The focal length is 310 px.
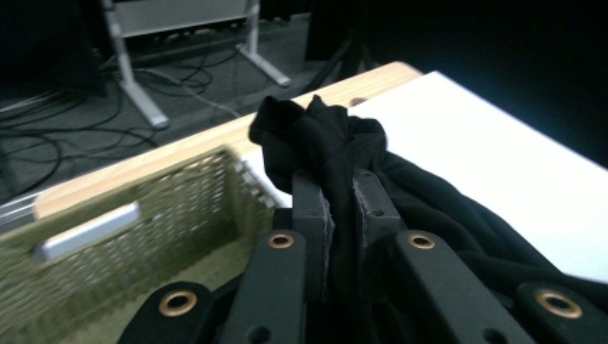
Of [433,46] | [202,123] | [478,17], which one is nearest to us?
[478,17]

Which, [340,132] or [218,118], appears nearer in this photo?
[340,132]

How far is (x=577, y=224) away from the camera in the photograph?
48.0 cm

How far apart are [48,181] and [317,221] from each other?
4.867 feet

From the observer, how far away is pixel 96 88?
134.1cm

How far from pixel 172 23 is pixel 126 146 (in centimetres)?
73.5

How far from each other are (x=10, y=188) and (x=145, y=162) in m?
1.095

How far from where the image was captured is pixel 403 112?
2.028ft

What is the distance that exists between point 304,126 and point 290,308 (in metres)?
0.062

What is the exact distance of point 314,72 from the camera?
200.8 cm

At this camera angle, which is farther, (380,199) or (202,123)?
(202,123)

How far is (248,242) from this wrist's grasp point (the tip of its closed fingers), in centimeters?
27.3

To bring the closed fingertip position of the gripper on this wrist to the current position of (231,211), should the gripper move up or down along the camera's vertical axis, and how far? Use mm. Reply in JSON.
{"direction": "down", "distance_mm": 37}

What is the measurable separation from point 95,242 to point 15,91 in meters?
1.758

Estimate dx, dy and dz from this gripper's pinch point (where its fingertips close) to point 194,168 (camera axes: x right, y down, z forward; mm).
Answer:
(-112, -11, 177)

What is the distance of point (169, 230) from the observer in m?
0.319

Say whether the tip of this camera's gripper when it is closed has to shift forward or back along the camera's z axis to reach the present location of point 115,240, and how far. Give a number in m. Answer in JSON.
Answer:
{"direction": "forward", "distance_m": 0.165}

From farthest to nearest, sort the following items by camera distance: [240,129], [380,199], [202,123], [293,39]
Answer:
[293,39], [202,123], [240,129], [380,199]

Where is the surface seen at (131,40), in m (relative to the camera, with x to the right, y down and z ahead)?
(-1.040, -0.791, 1.858)

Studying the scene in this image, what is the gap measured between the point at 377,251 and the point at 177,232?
298 millimetres

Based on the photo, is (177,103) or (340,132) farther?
(177,103)

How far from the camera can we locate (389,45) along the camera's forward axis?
1570 millimetres

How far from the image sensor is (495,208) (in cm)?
47.8

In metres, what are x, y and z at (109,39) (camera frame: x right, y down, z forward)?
(-1.018, -0.696, 1.615)

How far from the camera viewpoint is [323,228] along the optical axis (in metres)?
0.080

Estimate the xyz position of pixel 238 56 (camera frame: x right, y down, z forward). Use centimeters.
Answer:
(-42.4, -75.0, 201.3)

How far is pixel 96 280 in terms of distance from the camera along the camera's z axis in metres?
0.294
